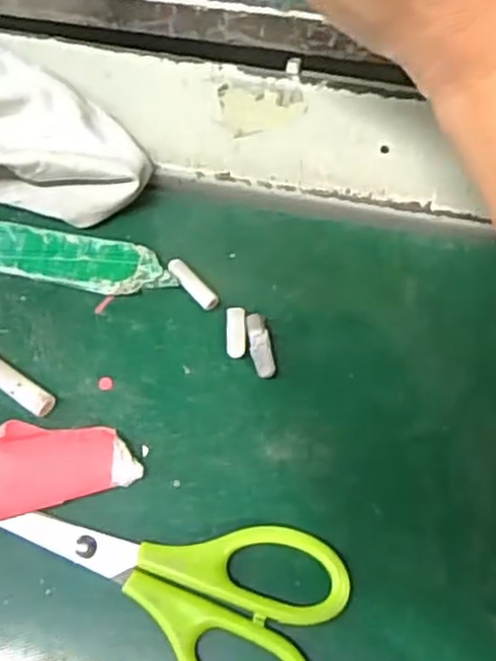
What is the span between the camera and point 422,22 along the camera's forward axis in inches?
7.86

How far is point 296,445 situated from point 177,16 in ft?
0.64

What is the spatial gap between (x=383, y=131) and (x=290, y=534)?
146 millimetres

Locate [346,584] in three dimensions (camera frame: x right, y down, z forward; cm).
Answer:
(3.0, 7.7, 21.2)

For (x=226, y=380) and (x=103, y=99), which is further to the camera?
(x=103, y=99)

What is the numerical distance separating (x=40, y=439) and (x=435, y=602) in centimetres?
13.2

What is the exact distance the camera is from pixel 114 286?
251 millimetres

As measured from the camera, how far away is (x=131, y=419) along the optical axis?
0.776ft

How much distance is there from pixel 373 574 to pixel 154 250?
131 mm

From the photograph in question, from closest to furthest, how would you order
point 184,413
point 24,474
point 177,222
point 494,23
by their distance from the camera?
1. point 494,23
2. point 24,474
3. point 184,413
4. point 177,222

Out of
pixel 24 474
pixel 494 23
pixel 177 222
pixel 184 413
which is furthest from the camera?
pixel 177 222

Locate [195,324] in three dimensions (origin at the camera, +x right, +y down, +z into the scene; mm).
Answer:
(-18, -1, 250)

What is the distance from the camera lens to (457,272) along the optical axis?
0.26m

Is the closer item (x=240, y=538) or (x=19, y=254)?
(x=240, y=538)

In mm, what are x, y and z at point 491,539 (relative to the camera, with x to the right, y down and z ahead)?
(74, 64, 220)

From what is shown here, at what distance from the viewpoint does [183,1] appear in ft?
1.04

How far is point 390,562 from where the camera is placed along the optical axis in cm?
21.7

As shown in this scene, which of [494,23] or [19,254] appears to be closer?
[494,23]

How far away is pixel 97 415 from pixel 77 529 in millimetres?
39

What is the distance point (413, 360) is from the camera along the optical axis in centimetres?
24.9

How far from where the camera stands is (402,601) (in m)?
0.21

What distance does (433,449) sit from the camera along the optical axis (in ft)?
0.77

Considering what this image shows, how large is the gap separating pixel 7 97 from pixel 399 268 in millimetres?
146
